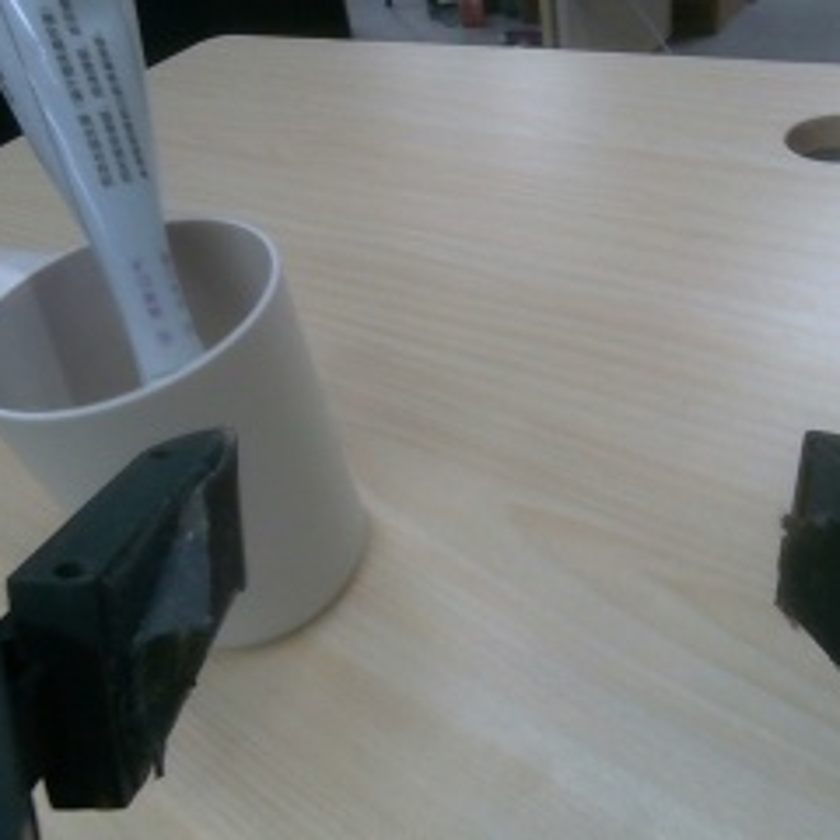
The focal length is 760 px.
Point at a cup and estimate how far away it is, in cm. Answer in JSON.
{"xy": [50, 383], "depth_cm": 19.5}
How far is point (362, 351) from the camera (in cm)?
30.5
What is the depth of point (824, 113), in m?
0.37
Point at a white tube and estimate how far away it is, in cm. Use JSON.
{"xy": [61, 43], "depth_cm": 15.6}
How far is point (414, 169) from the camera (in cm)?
40.9
